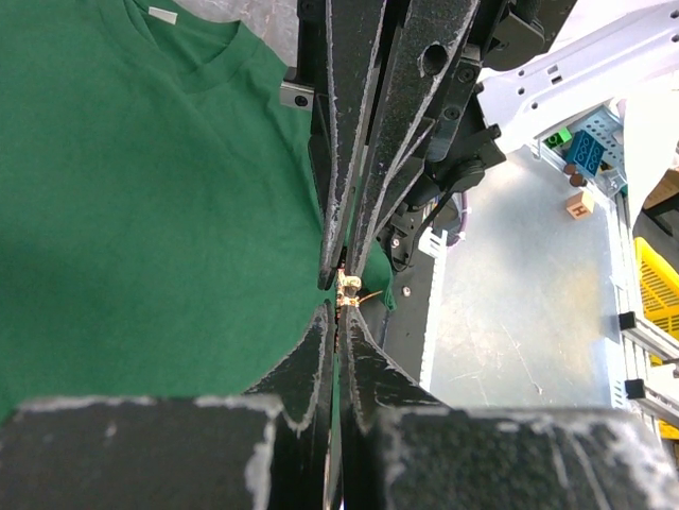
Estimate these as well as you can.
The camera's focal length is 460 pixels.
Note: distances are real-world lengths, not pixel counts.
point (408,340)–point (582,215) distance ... 0.46 metres
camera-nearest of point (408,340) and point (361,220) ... Point (361,220)
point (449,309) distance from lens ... 0.53 metres
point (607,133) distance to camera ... 0.82 metres
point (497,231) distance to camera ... 0.64 metres
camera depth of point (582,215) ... 0.76 metres
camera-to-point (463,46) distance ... 0.15 metres
